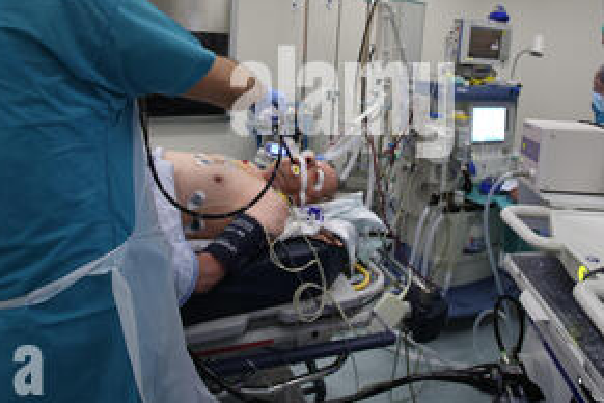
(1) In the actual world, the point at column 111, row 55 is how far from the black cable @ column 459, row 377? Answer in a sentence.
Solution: I get 118.4 cm.
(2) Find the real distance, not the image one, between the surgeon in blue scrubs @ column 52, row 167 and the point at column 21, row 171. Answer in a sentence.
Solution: My estimate is 4.7 cm.
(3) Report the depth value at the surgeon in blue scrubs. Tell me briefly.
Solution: 88.8 cm or so.
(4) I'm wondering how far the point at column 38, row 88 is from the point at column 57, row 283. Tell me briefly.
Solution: Estimated: 33.3 cm.
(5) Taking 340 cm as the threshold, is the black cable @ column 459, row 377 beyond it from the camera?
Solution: No
